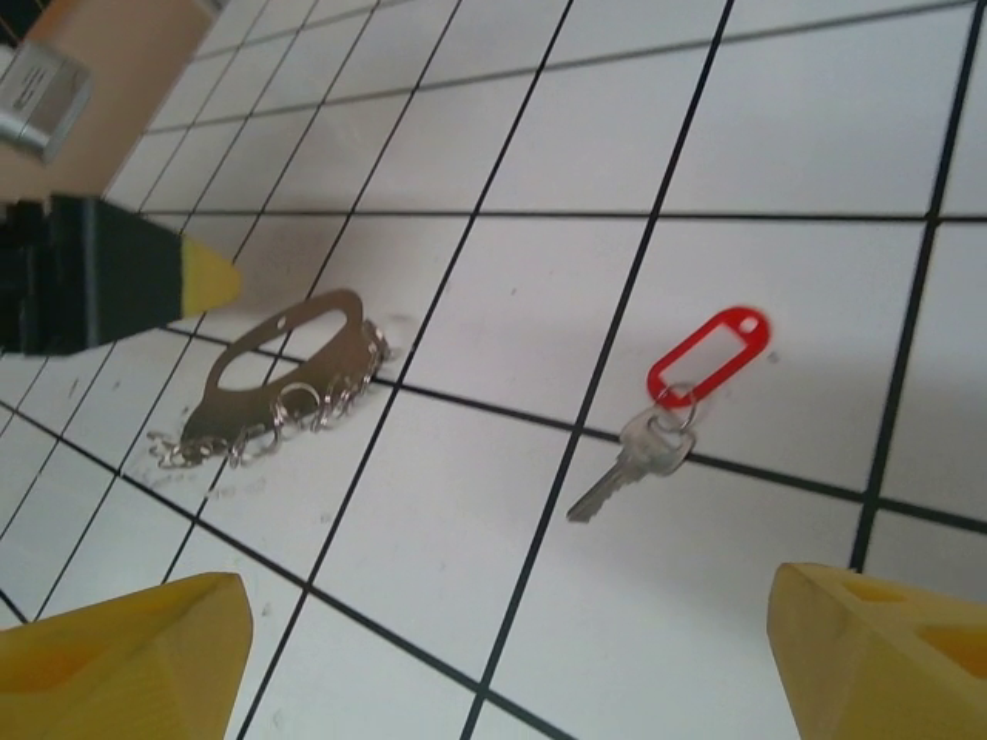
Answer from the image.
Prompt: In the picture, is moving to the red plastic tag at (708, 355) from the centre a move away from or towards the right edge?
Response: towards

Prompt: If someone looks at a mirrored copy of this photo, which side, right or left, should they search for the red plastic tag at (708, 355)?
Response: left

